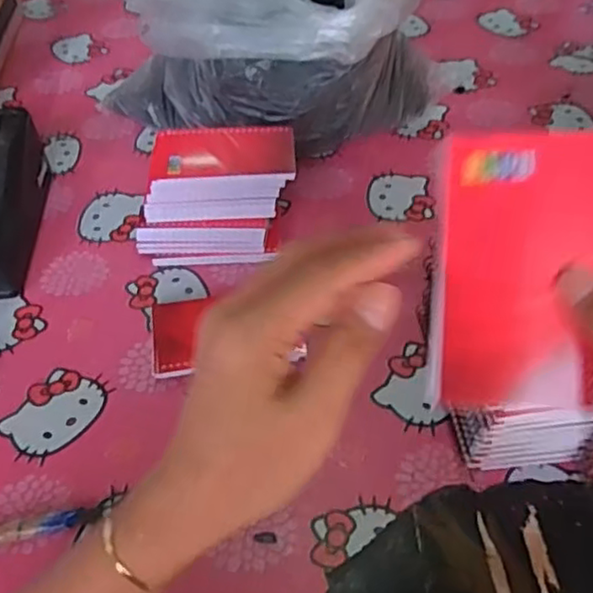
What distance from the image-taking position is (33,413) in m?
0.566

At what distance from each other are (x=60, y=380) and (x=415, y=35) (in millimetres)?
733

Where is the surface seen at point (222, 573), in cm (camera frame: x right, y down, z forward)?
(-5.4, 20.1, 47.5)

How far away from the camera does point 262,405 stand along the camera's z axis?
252 millimetres

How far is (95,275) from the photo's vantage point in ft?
2.218

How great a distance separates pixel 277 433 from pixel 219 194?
1.436ft

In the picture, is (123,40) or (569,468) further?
(123,40)

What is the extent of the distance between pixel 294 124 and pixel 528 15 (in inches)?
21.88

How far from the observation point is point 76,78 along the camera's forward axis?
944mm

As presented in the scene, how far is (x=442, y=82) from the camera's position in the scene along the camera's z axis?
2.851 ft

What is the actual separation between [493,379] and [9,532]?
370mm

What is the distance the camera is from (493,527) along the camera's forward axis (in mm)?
493

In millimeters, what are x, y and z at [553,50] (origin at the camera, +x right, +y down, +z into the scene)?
(370, -353, 955)

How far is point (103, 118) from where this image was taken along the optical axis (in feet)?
2.829

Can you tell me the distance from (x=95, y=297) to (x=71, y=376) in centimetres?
9.5

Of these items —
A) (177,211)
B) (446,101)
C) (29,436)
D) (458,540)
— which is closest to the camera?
(458,540)

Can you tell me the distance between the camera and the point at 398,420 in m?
0.555

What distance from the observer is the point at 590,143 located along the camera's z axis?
30.3cm

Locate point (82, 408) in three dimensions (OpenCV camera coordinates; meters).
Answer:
(-0.186, 0.097, 0.570)

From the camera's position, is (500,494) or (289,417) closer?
(289,417)

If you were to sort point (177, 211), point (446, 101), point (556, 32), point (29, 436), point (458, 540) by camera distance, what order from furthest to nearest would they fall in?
1. point (556, 32)
2. point (446, 101)
3. point (177, 211)
4. point (29, 436)
5. point (458, 540)

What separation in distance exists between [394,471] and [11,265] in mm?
418

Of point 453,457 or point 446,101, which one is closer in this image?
point 453,457
